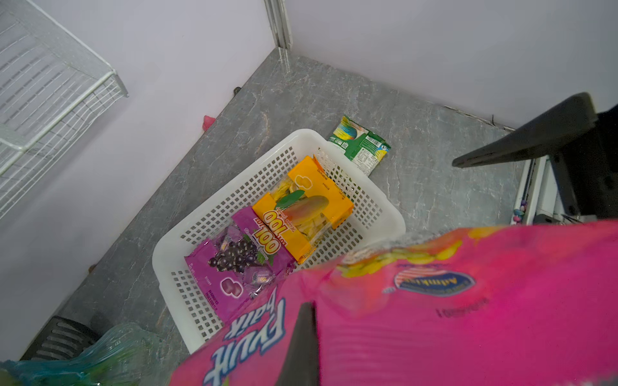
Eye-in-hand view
State how much farther from the camera the surface at (507, 177) is than the surface at (60, 200). [centimeters] Round it. Answer in a sentence. Relative to the surface at (60, 200), the surface at (507, 177) is further back by 8 centimetres.
State how much farther from the camera the green bag seen at (359, 143) is than the purple bag seen at (234, 264). [centimeters] Round it. Answer in a sentence. Relative to the purple bag seen at (234, 264), the green bag seen at (359, 143) is further back by 12 centimetres.
State how much farther from the camera the surface at (501, 126) is than the yellow-orange bag seen at (311, 206). [centimeters] Round it. Answer in a sentence. Relative to the yellow-orange bag seen at (311, 206), the surface at (501, 126) is further back by 13 centimetres.
